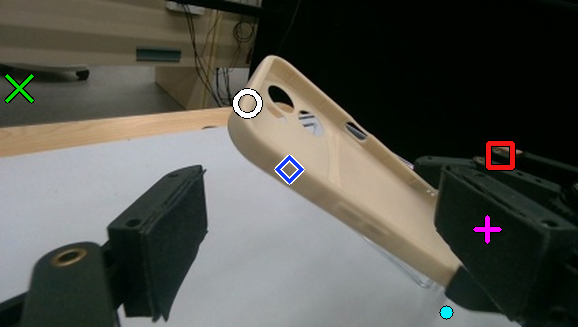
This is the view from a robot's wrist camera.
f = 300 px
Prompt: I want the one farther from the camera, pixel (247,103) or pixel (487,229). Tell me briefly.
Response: That's pixel (247,103).

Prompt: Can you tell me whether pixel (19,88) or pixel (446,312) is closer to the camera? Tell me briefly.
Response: Going with pixel (446,312).

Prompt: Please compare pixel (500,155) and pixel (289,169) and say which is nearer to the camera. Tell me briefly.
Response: That's pixel (289,169).

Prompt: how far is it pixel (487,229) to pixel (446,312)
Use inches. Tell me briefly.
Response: Around 11.1 inches.

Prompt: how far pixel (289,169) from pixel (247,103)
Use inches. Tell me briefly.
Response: Just about 1.2 inches.

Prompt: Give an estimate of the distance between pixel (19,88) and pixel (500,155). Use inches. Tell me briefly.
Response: Looks like 78.7 inches.

